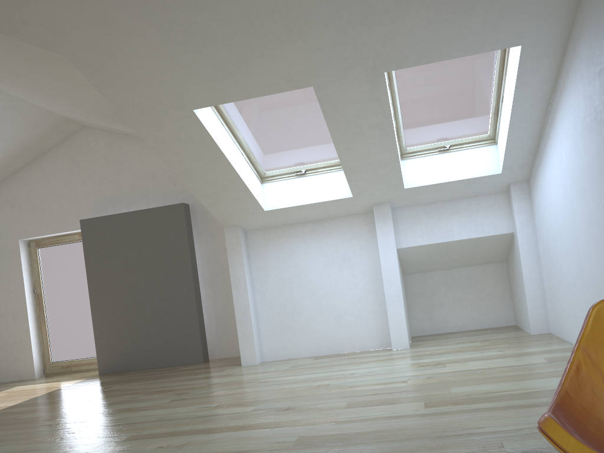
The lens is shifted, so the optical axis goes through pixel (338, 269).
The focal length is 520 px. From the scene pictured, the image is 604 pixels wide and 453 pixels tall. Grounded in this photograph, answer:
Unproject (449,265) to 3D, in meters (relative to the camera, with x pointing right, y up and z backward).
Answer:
(1.45, 0.06, -6.85)

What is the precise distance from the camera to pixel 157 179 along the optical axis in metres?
7.67

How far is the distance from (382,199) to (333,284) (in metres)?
1.19

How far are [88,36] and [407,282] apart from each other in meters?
4.71

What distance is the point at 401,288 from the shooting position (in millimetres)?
6220

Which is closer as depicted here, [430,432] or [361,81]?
[430,432]

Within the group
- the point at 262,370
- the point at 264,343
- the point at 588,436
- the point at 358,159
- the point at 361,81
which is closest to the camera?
the point at 588,436

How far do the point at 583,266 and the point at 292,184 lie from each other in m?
3.23

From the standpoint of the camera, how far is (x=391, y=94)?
4924 mm

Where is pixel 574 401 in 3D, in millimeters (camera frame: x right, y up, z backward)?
(702, -393, -1557)

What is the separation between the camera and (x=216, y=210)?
19.8 ft

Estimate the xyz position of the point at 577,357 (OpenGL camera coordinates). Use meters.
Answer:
(0.76, -0.28, -1.66)

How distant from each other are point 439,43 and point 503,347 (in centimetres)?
296

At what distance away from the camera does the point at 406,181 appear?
19.2ft

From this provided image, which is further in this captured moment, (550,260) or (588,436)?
(550,260)

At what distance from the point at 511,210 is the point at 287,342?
3094 millimetres

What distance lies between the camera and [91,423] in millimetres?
4266

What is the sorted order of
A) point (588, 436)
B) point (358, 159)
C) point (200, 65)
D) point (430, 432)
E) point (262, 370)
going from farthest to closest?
point (262, 370) > point (358, 159) > point (200, 65) > point (430, 432) > point (588, 436)

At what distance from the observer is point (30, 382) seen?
7.66 meters

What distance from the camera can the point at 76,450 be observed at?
350 cm

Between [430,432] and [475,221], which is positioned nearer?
[430,432]

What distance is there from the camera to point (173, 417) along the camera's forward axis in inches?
161

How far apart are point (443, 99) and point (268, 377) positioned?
3266 mm
